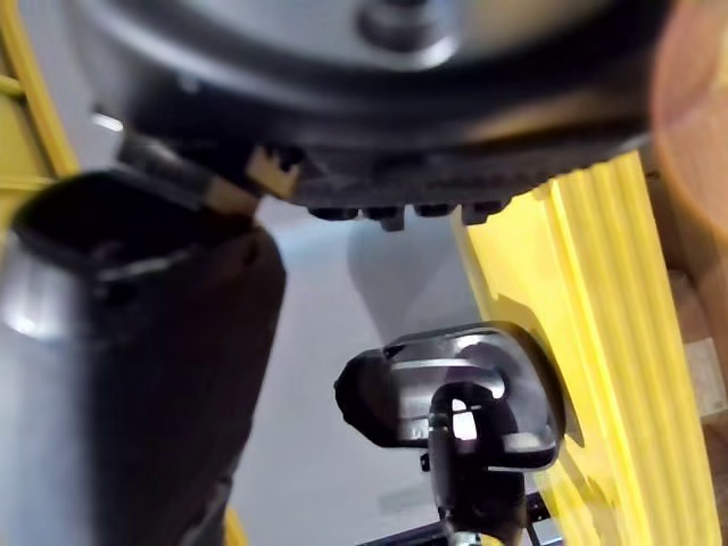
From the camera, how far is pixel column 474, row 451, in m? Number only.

0.302

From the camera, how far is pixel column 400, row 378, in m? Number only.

0.356

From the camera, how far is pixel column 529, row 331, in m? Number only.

0.294

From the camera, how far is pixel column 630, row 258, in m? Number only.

0.162

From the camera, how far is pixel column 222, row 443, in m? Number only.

0.061

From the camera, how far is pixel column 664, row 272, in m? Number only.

0.163

